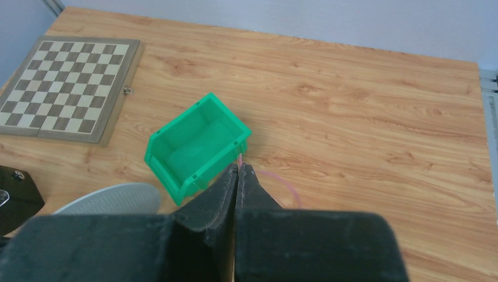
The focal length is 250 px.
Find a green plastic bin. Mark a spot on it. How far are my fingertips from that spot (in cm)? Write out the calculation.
Where the fingertips would meet: pixel (236, 170), depth ≈ 14.9 cm
Green plastic bin: pixel (199, 142), depth ≈ 52.6 cm
Ahead = object depth − fingertip depth = 52.6 − 14.9 = 37.7 cm
Right of the fingertips ≈ -9.1 cm
Down from the fingertips ≈ -1.2 cm
Distance = √(ahead² + right² + down²) = √(37.7² + (-9.1)² + (-1.2)²) = 38.8 cm
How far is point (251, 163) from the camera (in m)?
0.502
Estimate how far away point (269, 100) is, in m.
0.561
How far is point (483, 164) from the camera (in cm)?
47.0
